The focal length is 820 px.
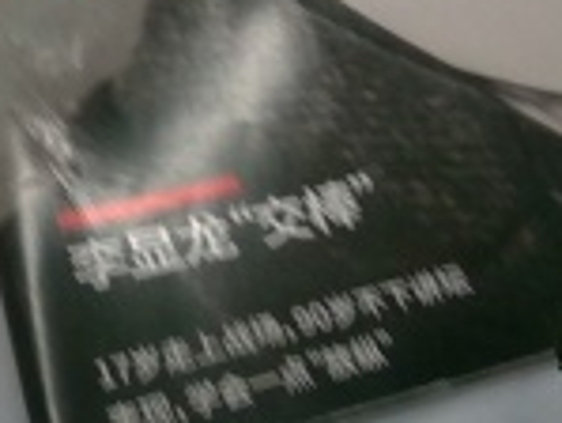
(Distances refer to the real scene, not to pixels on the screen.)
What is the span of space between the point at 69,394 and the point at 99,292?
0.055 ft

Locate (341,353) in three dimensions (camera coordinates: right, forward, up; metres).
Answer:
(0.009, 0.129, -0.022)

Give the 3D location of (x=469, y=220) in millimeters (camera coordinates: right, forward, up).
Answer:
(29, 141, -2)

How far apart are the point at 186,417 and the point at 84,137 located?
0.049m

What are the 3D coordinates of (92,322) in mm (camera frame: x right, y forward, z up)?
(-29, 124, -17)

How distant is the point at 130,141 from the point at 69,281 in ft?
0.088

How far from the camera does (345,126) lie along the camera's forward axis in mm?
145

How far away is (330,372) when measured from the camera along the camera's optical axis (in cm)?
12.8

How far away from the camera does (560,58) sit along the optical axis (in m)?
0.158

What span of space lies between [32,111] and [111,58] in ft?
0.057

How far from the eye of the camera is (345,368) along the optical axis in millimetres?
128

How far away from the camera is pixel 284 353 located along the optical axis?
12.8 centimetres

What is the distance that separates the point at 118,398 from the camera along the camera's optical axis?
4.74 inches

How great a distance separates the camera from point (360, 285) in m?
0.134

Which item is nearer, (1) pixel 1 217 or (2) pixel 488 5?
(1) pixel 1 217

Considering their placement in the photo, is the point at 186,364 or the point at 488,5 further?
the point at 488,5

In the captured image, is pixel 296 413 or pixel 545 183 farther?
pixel 545 183

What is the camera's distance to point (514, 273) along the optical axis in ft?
0.456

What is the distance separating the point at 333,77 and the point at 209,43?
0.074ft

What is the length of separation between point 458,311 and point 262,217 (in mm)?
33

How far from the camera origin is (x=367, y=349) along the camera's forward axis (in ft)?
0.427
